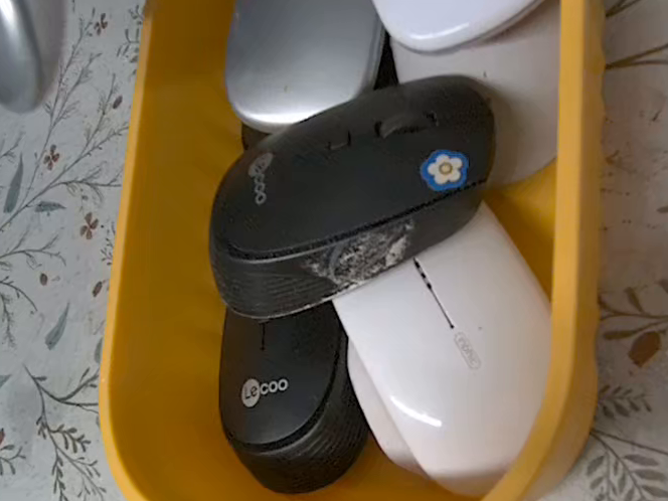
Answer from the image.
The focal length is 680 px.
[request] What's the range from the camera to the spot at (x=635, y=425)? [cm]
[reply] Approximately 19.0 centimetres.
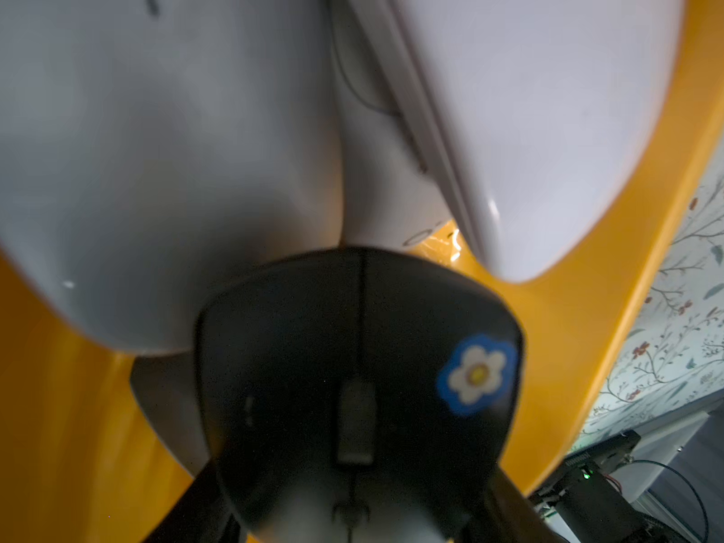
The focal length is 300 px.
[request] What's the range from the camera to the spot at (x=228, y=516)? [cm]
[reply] Approximately 7.0 centimetres.
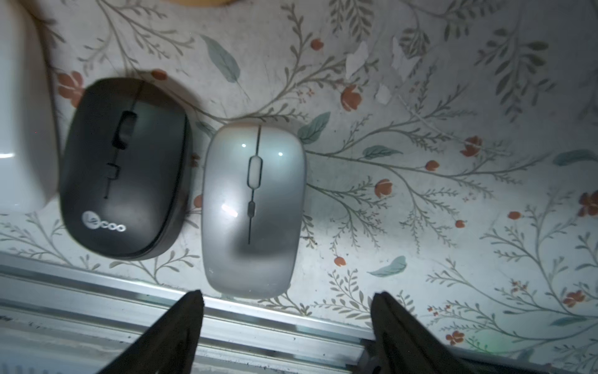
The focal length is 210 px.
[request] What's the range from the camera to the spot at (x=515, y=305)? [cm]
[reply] Approximately 17.4 centimetres.
